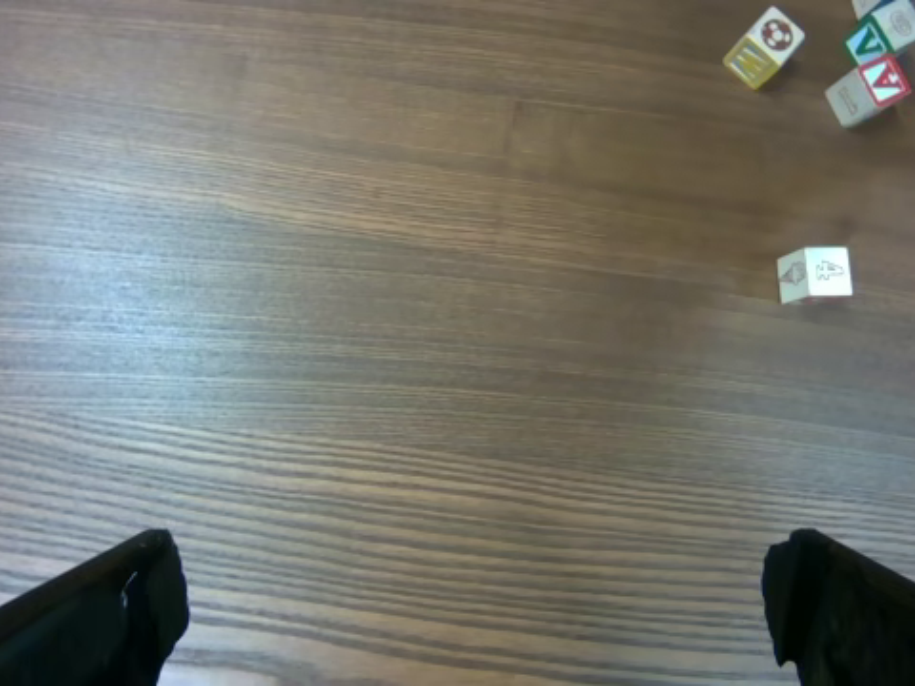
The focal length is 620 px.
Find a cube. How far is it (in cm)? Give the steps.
Pixel: (771, 44)
Edges: (748, 33), (782, 64)
Size in the image = sqrt((782 - 748)**2 + (64 - 33)**2) = 46 px
Real size ~ 2.9 cm
Depth = focal length * real size / size in the image = 620 * 2.9 / 46 = 39.1 cm
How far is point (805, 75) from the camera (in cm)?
42.1
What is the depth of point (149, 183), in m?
0.35
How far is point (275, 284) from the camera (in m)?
0.35
